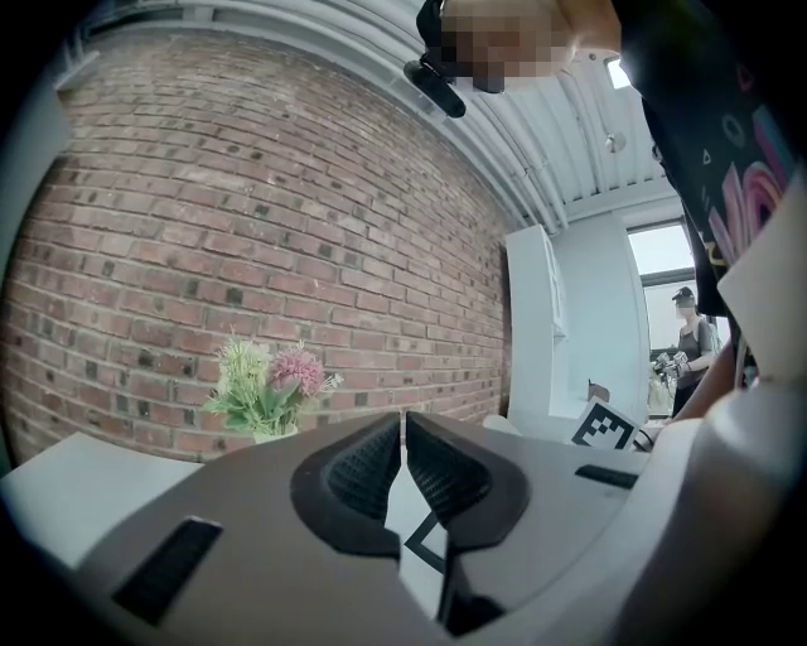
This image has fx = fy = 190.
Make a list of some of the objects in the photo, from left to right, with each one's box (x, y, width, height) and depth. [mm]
- flower bouquet: [203, 338, 140, 105], 182 mm
- white cabinet: [507, 226, 60, 190], 1070 mm

